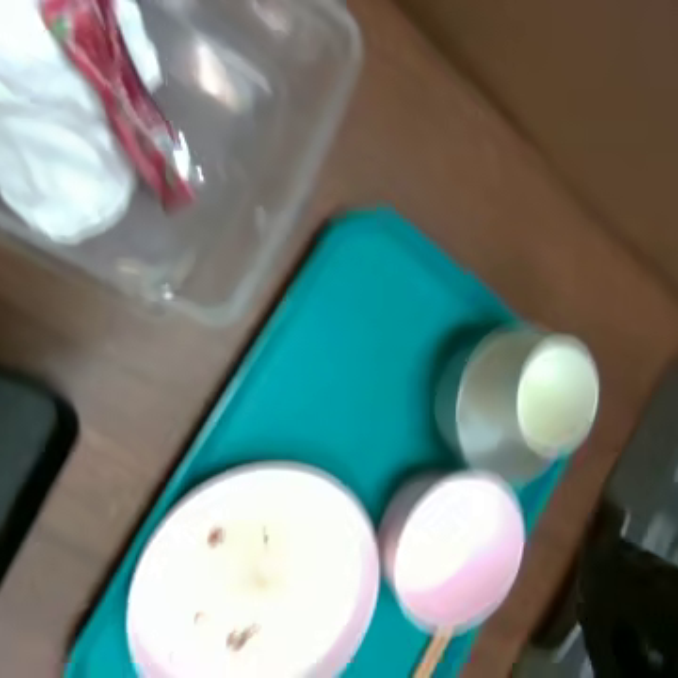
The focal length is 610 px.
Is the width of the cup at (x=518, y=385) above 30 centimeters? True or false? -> false
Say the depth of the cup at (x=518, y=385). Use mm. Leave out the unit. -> 413
